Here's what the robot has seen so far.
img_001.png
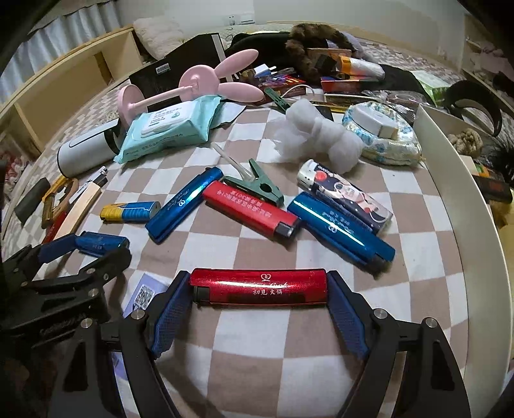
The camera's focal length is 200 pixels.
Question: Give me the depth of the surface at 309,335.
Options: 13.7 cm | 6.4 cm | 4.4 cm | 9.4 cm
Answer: 9.4 cm

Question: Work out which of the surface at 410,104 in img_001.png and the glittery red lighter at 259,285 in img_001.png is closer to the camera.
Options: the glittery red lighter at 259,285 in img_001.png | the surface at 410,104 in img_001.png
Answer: the glittery red lighter at 259,285 in img_001.png

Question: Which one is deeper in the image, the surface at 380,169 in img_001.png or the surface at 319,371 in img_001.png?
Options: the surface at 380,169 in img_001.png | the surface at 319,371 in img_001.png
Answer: the surface at 380,169 in img_001.png

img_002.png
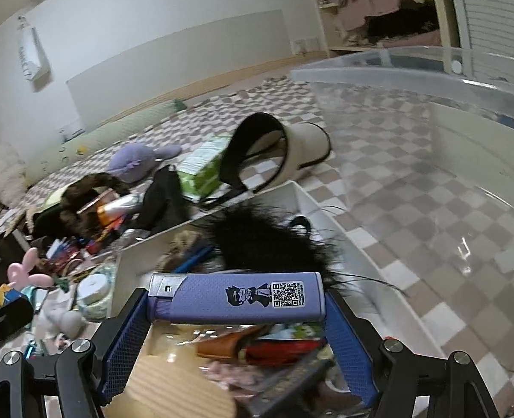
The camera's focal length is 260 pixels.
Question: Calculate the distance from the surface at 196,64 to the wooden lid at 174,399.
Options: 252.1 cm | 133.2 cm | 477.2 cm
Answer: 133.2 cm

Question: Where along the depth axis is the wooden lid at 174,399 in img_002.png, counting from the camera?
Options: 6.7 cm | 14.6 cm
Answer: 14.6 cm

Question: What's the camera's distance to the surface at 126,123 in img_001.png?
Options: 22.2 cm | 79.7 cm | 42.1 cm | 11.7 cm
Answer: 22.2 cm

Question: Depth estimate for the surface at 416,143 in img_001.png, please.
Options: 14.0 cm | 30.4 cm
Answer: 14.0 cm

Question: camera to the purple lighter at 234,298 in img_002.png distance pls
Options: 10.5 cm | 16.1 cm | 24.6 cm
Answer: 10.5 cm

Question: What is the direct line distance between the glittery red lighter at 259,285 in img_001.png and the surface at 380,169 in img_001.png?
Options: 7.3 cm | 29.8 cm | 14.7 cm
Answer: 14.7 cm

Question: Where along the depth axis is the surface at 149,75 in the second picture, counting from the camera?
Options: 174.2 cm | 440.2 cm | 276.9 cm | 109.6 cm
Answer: 109.6 cm

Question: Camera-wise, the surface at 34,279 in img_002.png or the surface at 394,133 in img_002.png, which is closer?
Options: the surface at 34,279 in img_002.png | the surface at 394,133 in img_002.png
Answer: the surface at 394,133 in img_002.png

